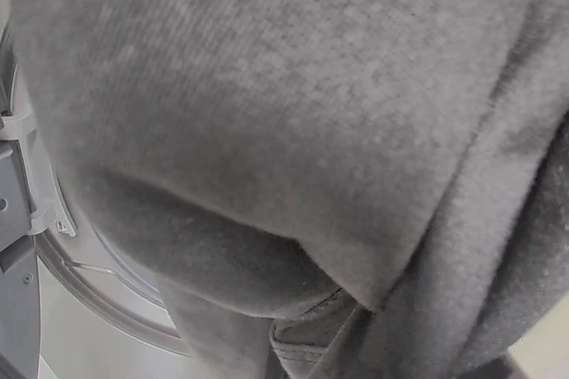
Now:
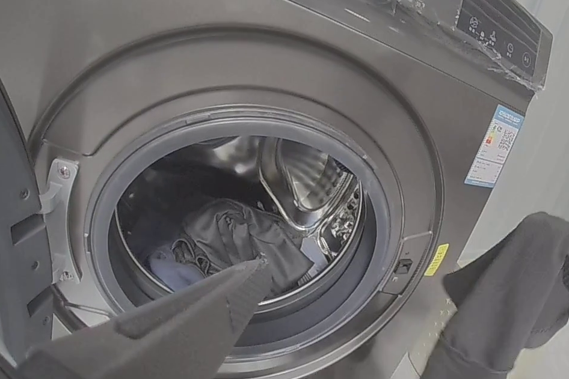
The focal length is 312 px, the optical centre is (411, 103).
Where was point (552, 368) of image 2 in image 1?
out of view
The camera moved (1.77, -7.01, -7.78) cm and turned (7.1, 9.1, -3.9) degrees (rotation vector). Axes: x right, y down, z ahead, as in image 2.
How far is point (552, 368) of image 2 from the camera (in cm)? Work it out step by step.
Match in image 1: out of view, so can't triangulate
Depth ≈ 81.0 cm
